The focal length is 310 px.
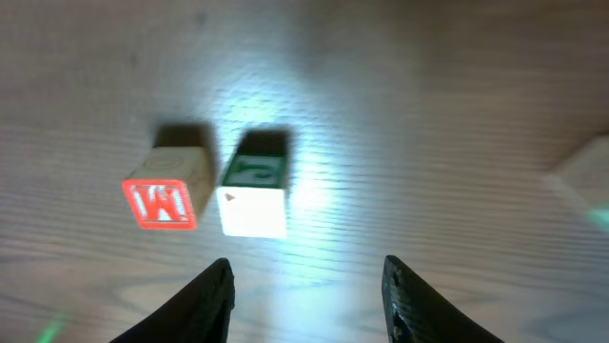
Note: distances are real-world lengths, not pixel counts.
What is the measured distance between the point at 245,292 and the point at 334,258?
2.99 inches

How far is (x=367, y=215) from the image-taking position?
0.591 feet

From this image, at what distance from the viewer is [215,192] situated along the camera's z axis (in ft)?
0.58

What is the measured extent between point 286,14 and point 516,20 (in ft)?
0.30

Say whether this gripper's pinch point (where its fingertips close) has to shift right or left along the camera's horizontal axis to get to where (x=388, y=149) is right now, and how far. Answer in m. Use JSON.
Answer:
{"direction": "right", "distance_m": 0.044}

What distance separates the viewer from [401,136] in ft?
0.50

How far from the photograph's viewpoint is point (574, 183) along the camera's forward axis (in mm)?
159

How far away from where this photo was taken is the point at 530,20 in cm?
12.1

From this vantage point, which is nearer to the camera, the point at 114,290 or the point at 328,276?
the point at 328,276

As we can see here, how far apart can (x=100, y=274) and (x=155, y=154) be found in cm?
13.4

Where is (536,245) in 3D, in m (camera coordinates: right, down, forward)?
(0.142, 0.045, 0.184)

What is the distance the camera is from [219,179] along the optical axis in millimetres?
172

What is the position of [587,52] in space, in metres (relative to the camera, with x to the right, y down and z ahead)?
(0.117, -0.048, 0.125)

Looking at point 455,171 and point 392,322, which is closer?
point 392,322

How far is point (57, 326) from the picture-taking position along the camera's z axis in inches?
10.67

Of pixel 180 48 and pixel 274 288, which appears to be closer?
pixel 180 48

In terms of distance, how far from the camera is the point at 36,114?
15.7 centimetres

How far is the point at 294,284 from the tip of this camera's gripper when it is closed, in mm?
132

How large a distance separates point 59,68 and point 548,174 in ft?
0.81

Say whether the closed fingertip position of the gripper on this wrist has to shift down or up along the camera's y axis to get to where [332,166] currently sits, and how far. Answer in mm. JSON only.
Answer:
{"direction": "up", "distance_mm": 37}

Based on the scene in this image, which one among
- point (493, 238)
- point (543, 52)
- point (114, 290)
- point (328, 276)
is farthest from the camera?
point (114, 290)

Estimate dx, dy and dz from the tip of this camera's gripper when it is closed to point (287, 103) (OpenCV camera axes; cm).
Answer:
(-0.6, -6.6, 5.1)

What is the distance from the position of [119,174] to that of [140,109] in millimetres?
47

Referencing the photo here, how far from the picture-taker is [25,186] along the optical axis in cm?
18.4

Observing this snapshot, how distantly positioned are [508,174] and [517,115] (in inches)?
1.32

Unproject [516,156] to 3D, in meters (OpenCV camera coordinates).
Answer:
(0.107, -0.007, 0.153)

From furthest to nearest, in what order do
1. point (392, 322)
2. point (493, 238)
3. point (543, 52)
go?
point (493, 238) > point (543, 52) > point (392, 322)
